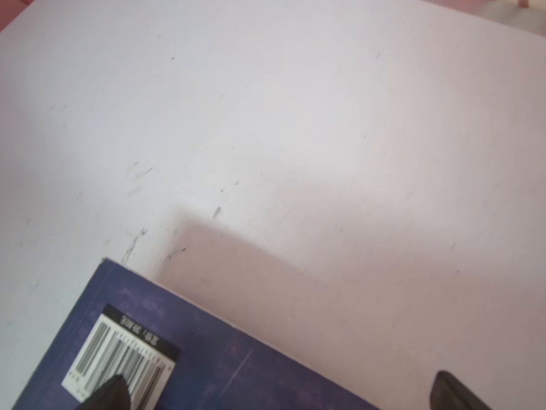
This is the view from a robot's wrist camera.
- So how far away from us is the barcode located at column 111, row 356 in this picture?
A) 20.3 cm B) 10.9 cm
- B
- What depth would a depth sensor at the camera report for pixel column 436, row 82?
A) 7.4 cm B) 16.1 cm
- B
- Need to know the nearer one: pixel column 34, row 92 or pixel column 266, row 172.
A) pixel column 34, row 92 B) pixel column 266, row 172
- B
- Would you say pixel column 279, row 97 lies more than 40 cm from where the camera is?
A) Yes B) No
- B
